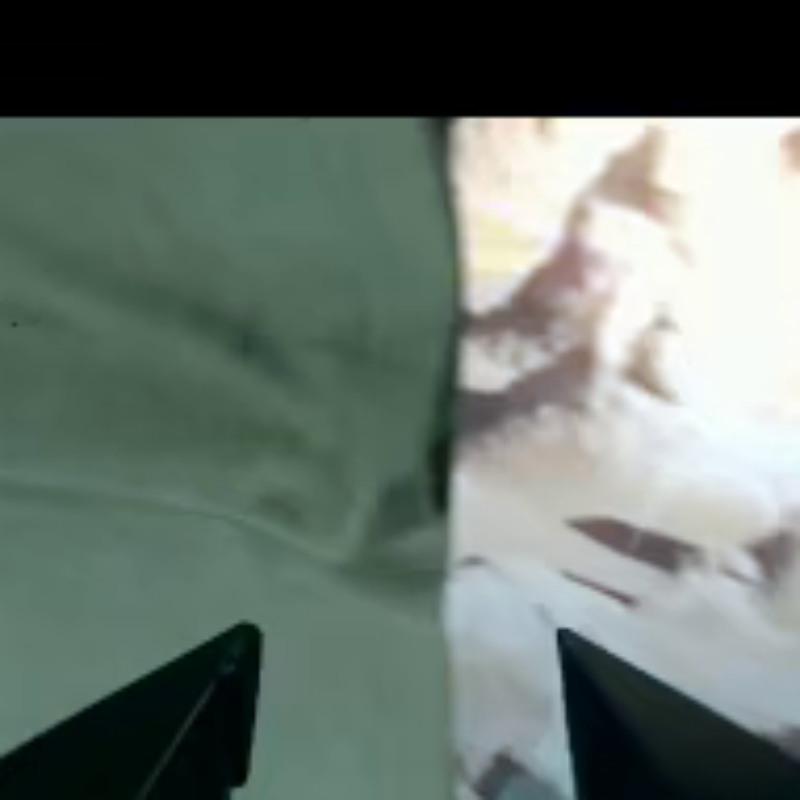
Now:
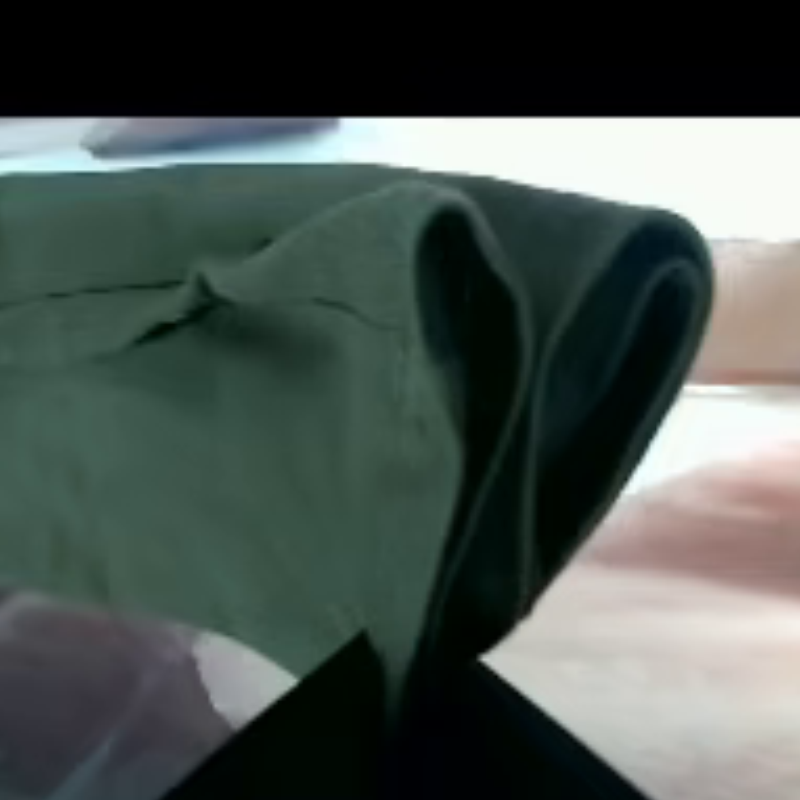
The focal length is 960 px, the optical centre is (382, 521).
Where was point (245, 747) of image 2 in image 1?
on the gripper
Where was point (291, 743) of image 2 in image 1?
on the gripper
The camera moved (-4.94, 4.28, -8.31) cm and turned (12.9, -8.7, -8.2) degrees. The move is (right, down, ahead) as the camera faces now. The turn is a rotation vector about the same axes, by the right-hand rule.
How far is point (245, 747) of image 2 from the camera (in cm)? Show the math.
Same point in image 1: it moves with the camera, so can't triangulate
Depth by eye ≈ 11.7 cm
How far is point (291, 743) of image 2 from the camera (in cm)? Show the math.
Same point in image 1: it moves with the camera, so can't triangulate
Depth by eye ≈ 11.5 cm
